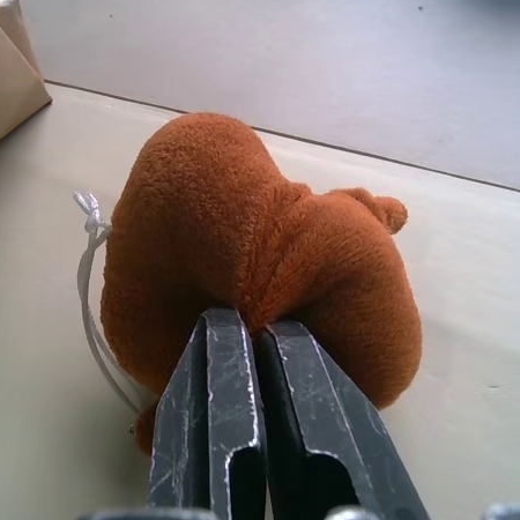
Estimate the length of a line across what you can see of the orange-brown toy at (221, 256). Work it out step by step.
Actual size ≈ 6.5 cm
Endpoints: (106, 250), (403, 266)
Size in the image = sqrt((403 - 106)^2 + (266 - 250)^2) = 297 px
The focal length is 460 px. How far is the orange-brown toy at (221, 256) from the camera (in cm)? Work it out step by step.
Depth = focal length * actual size / size in the image = 460 * 6.5 / 297 = 10.1 cm
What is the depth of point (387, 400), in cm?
10.1
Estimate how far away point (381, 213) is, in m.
0.111
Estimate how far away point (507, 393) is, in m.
0.107
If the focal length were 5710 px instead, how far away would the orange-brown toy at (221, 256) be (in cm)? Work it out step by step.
Depth = focal length * actual size / size in the image = 5710 * 6.5 / 297 = 125.0 cm
